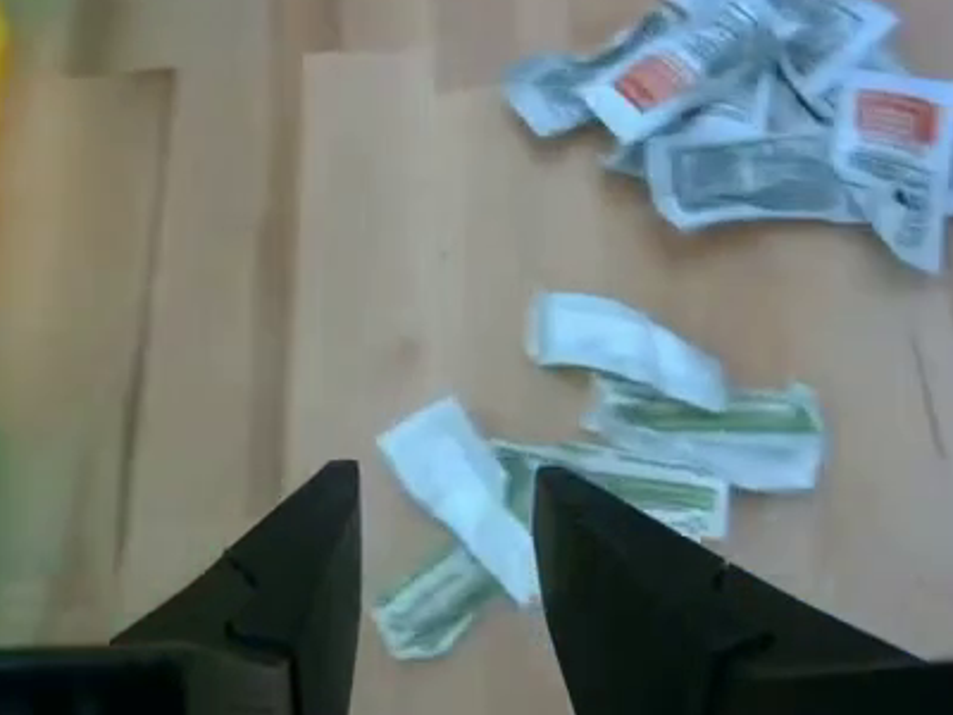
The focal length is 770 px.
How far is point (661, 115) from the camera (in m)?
0.215
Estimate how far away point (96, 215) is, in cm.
24.5
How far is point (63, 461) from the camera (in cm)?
21.7
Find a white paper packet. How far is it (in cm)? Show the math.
Pixel: (441, 461)
Edges: (412, 414), (535, 599)
Size in the image = √((535 - 412)² + (599 - 414)²) = 222 px
True size ≈ 5.6 cm
Distance from the camera = focal length · true size / size in the image = 770 · 5.6 / 222 = 19.4 cm
